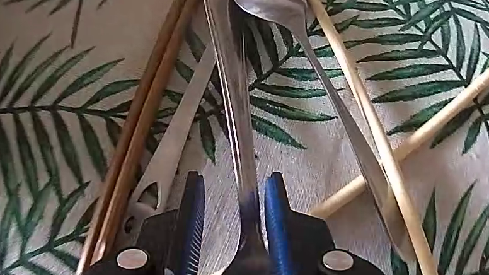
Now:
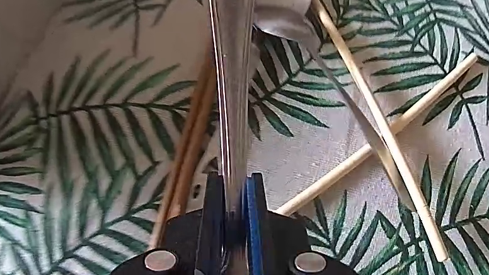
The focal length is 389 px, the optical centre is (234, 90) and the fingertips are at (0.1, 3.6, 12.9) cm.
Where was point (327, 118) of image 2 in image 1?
[304, 136]
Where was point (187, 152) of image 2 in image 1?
[121, 172]
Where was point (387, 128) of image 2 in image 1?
[388, 152]
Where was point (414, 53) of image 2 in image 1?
[424, 53]
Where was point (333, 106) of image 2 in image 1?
[314, 120]
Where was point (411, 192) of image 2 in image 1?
[412, 235]
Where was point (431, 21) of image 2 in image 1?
[445, 11]
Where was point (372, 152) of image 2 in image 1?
[365, 186]
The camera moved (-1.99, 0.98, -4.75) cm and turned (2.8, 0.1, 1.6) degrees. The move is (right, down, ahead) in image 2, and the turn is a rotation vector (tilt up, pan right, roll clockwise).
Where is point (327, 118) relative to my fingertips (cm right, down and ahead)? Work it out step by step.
Same point in image 1: (304, 136)
Lens distortion: small
Corrected for the turn = (304, 136) rotated by (-2.8, -0.1, -1.6) degrees = (305, 153)
Disparity in y = 153 - 118 = 35 px
Pixels from centre = 153 - 90 = 63 px
Depth = (focal length · move down - pixels from centre · move ahead) / disparity = (389 · 0.98 - 63 · (-4.75)) / 35 = (381.22 - (-299.25)) / 35 = 680.47 / 35 = 19.4 cm
Right of the camera ≈ 4.8 cm
Down from the camera ≈ 1.4 cm
Offset = (right, down, depth) - fingertips = (4.8, 1.4, 19.4) - (0.1, 3.6, 12.9) = (4.7, -2.2, 6.5) cm
Between the fingers? no
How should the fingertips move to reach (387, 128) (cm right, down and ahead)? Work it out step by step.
Same point in image 1: (388, 152)
Lens distortion: large, but it has little effect on this depth
Corrected for the turn = (388, 152) rotated by (-2.8, -0.1, -1.6) degrees = (391, 167)
Disparity in y = 167 - 128 = 39 px
Pixels from centre = 167 - 90 = 77 px
Depth = (focal length · move down - pixels from centre · move ahead) / disparity = (389 · 0.98 - 77 · (-4.75)) / 39 = (381.22 - (-365.75)) / 39 = 746.97 / 39 = 19.2 cm
Right of the camera ≈ 8.0 cm
Down from the camera ≈ 2.0 cm
Offset = (right, down, depth) - fingertips = (8.0, 2.0, 19.2) - (0.1, 3.6, 12.9) = (7.9, -1.6, 6.3) cm
Between the fingers? no
